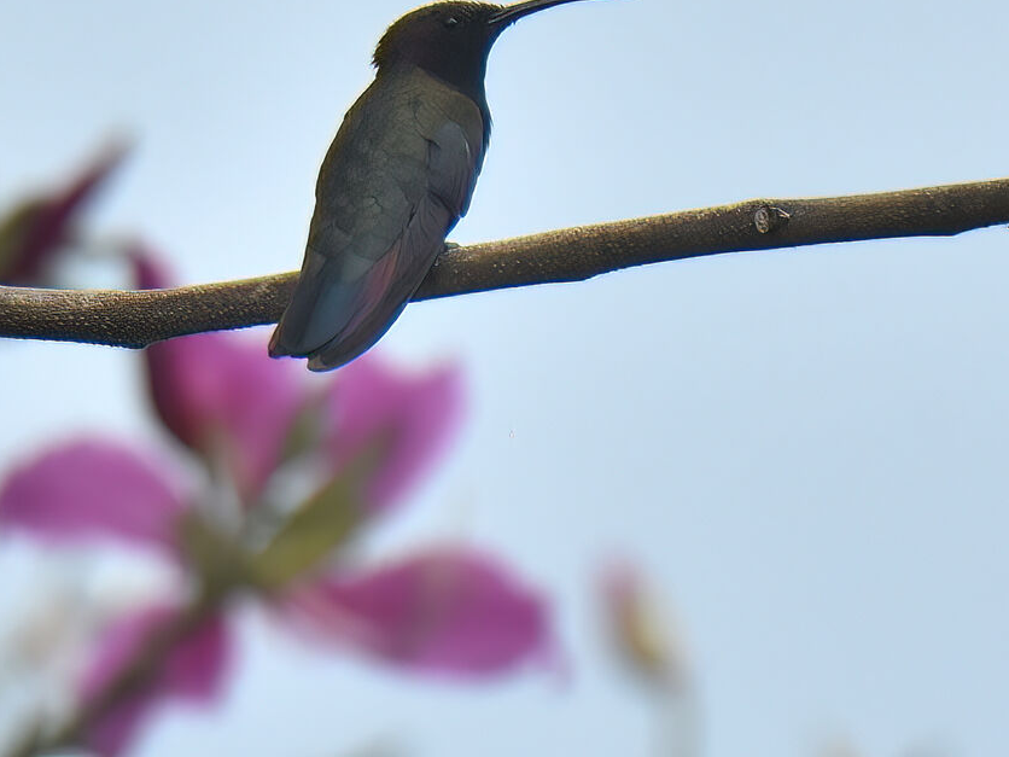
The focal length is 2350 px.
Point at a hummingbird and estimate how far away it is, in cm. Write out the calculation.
Pixel: (398, 178)
Endpoints: (309, 366), (484, 3)
Apparent size = sqrt((484 - 309)**2 + (366 - 3)**2) = 403 px
Physical size ~ 7.2 cm
Depth = focal length * physical size / apparent size = 2350 * 7.2 / 403 = 42.0 cm
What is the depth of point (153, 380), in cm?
36.6
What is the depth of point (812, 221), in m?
0.320
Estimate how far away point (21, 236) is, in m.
0.375
